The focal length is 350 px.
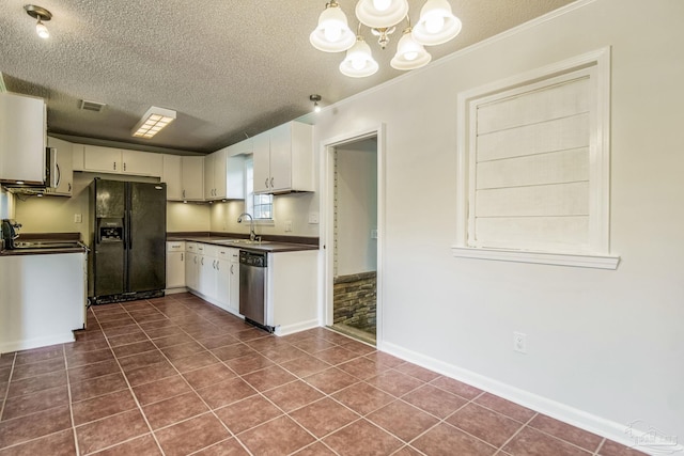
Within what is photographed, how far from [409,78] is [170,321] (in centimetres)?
358

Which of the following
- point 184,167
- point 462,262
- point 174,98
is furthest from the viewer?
point 184,167

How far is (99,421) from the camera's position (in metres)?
1.97

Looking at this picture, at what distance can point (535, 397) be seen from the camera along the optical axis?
2139mm

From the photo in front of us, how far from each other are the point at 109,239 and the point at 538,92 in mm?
5222

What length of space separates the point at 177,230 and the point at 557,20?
230 inches

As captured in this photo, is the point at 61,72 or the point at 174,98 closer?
the point at 61,72

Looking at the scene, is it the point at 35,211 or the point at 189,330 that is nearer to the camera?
the point at 189,330

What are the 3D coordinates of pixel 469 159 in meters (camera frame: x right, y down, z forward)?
(0.92, -0.49, 2.49)

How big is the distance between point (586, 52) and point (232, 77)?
2.55 meters

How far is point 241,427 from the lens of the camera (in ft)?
6.32

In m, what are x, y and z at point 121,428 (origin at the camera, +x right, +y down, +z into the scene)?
(-1.22, 1.11, 1.90)

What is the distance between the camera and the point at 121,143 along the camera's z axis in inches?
212

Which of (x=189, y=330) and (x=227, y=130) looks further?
(x=227, y=130)

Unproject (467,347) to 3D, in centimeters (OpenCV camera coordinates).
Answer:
(91, 86, 249)

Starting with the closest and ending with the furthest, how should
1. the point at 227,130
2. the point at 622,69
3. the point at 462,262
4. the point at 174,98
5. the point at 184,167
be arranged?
the point at 622,69, the point at 462,262, the point at 174,98, the point at 227,130, the point at 184,167

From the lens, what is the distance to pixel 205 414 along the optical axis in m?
2.05

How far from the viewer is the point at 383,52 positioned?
2.57 metres

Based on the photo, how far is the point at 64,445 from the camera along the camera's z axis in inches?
68.9

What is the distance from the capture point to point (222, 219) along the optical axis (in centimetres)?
590

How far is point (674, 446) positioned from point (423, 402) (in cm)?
123

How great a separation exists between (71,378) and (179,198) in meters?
3.66

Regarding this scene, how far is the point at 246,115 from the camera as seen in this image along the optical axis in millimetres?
4027
